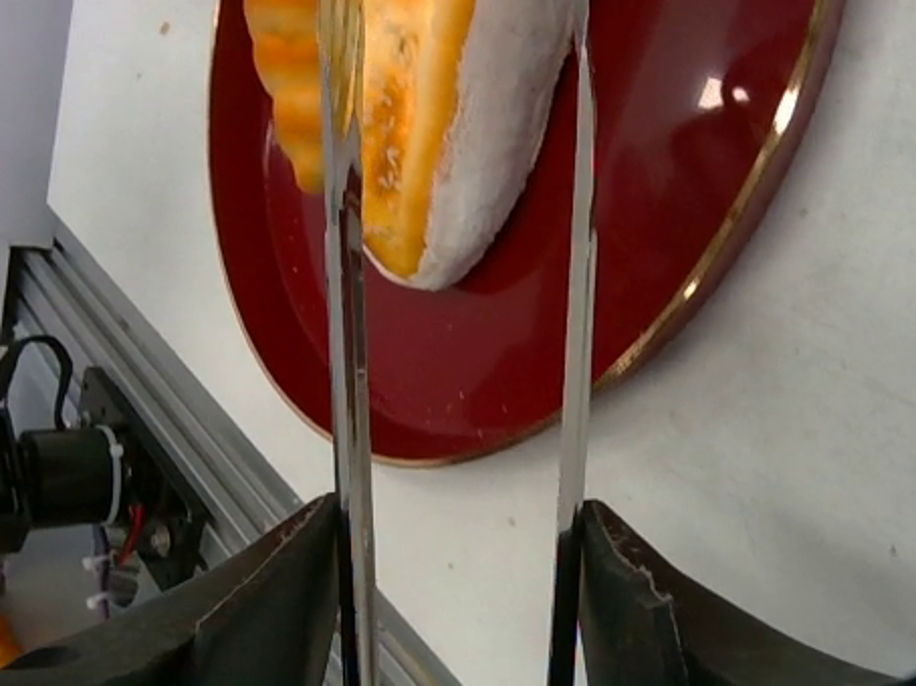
Direction to move the gripper sideways, away from the plate at (715, 27): left.
Compared with the plate at (715, 27), the bread at (467, 15) sits to the left in the photo.
